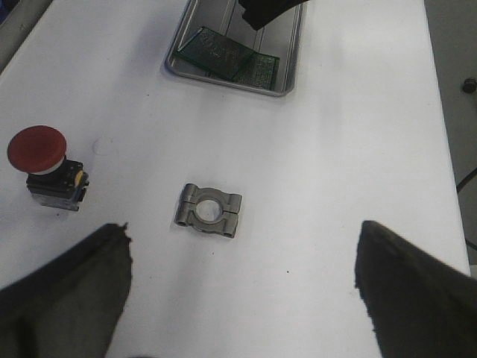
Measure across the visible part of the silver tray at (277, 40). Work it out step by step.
Real span ≈ 15.0 cm
Opposite edges: (175, 35), (297, 51)
Span in the image = √((297 - 175)² + (51 - 35)²) = 123 px
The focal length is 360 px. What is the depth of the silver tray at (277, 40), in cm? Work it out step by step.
Distance from the camera = focal length · real span / span in the image = 360 · 15.0 / 123 = 43.9 cm
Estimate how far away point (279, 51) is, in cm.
45.0
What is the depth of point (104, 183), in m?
0.34
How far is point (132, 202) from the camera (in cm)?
32.9
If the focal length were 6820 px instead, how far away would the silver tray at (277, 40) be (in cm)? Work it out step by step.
Distance from the camera = focal length · real span / span in the image = 6820 · 15.0 / 123 = 831.7 cm
